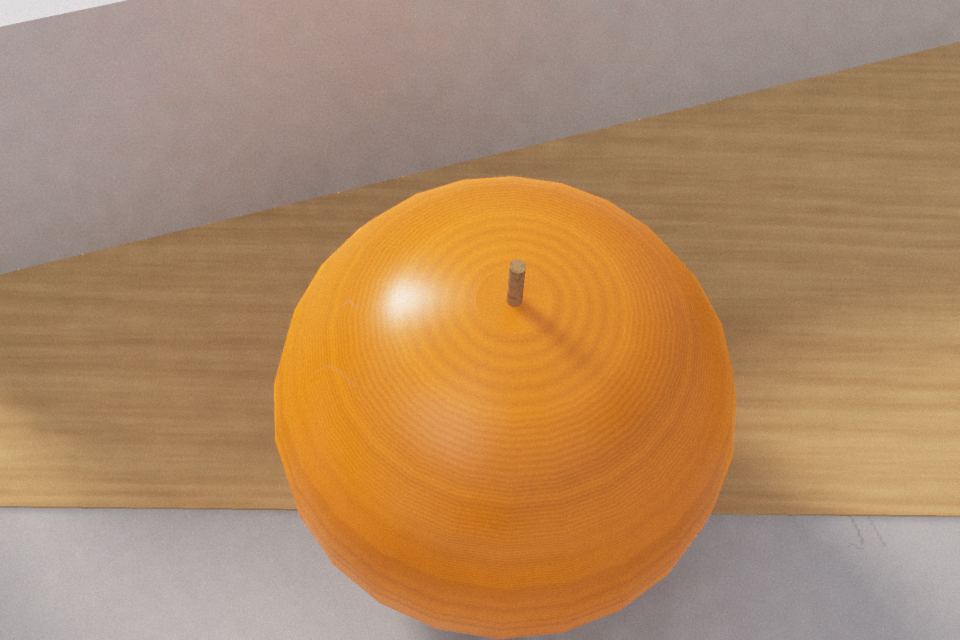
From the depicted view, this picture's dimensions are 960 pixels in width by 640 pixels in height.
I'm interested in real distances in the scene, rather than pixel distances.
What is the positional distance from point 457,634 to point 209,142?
0.118 m

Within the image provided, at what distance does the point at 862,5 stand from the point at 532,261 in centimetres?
14.8

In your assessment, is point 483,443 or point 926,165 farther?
point 926,165

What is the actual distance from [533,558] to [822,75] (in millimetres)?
182

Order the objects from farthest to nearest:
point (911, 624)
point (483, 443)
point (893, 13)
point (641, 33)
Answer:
1. point (893, 13)
2. point (641, 33)
3. point (911, 624)
4. point (483, 443)

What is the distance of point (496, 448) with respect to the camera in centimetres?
18.0

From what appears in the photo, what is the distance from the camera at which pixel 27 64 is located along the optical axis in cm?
22.5

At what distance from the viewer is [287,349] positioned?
206 millimetres

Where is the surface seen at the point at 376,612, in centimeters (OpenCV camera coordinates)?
(-2.1, 5.9, 24.1)

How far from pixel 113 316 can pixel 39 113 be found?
0.176 feet

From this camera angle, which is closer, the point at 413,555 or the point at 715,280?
the point at 413,555

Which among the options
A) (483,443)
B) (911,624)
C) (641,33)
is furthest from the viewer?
(641,33)

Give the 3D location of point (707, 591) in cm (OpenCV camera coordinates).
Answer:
(4.7, 5.6, 24.5)

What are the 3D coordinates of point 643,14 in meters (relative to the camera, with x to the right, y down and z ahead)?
(0.037, -0.069, 0.268)

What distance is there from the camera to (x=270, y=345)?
0.883ft

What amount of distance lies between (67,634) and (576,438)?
0.121 meters

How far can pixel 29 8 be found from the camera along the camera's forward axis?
0.713 ft

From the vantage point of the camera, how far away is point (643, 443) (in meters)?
0.185

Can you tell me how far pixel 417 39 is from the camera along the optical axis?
252 millimetres

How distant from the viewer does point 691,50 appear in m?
0.285

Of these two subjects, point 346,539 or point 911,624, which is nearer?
point 346,539

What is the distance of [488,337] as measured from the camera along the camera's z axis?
0.184m

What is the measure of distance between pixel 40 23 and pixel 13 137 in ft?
0.104
